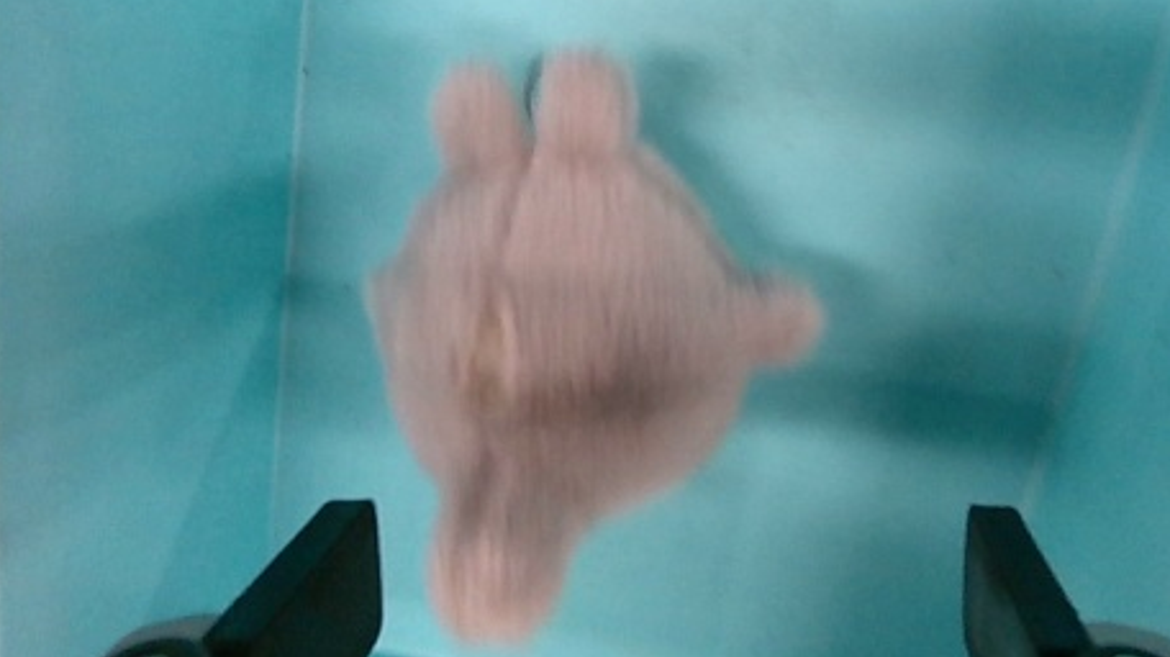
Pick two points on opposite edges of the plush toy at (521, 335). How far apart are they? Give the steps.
True size ≈ 8.1 cm
Opposite edges: (412, 226), (669, 483)
Size in pixels = √((669 - 412)² + (483 - 226)²) = 363 px
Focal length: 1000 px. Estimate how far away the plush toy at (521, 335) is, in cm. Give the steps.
Distance = focal length · true size / size in pixels = 1000 · 8.1 / 363 = 22.3 cm
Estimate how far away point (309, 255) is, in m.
0.28
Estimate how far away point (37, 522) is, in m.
0.20
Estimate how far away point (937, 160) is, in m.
0.26
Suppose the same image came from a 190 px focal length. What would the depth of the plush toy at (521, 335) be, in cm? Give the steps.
Distance = focal length · true size / size in pixels = 190 · 8.1 / 363 = 4.2 cm
